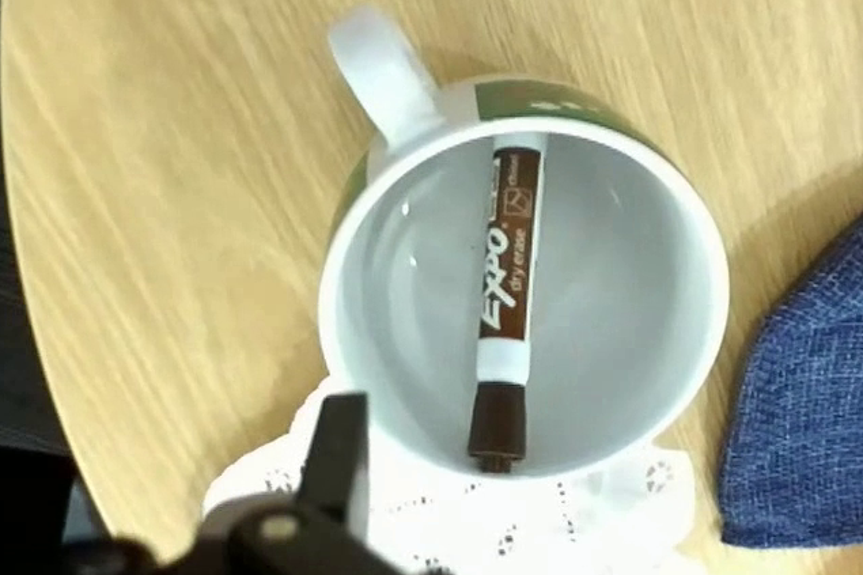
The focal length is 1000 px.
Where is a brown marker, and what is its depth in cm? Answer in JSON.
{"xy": [502, 340], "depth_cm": 29.3}
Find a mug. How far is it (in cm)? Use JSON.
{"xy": [629, 279], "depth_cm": 34.4}
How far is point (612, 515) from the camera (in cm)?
40.0
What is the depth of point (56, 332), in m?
0.371
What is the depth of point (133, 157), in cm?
34.5
